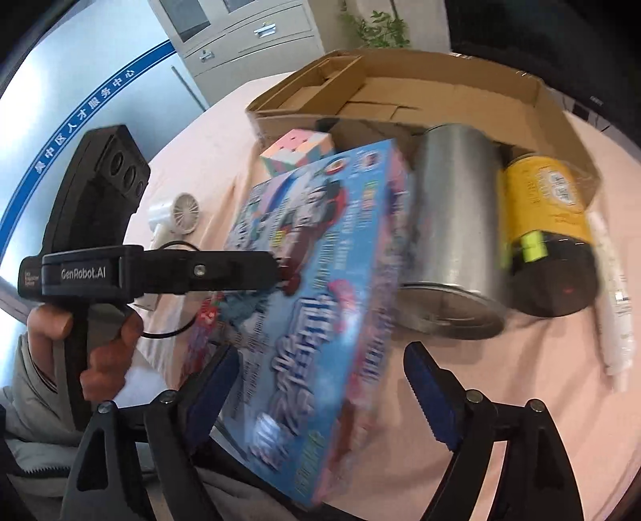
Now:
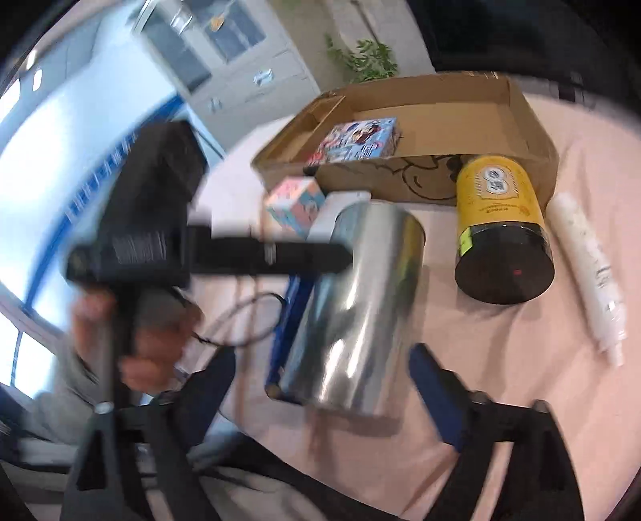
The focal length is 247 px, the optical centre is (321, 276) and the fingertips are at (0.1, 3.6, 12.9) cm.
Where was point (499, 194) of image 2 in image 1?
[567, 205]
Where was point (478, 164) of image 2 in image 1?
[537, 162]
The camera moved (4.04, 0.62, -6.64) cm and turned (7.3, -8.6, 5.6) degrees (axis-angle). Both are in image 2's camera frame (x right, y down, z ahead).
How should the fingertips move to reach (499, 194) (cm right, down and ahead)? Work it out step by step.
Same point in image 1: (567, 205)
Lens distortion: too large to triangulate
Depth ≈ 15.3 cm
Right of the camera ≈ 14.4 cm
Down from the camera ≈ -6.6 cm
Offset = (right, down, depth) − fingertips = (14.4, -6.6, 15.3) − (0.1, 3.6, 12.9) = (14.3, -10.2, 2.4) cm
Would the fingertips close on that exact spot? no
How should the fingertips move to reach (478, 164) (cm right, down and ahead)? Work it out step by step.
Same point in image 1: (537, 162)
Lens distortion: too large to triangulate
Depth ≈ 18.5 cm
Right of the camera ≈ 15.3 cm
Down from the camera ≈ -10.8 cm
Offset = (right, down, depth) − fingertips = (15.3, -10.8, 18.5) − (0.1, 3.6, 12.9) = (15.2, -14.4, 5.6) cm
Would the fingertips close on that exact spot? no
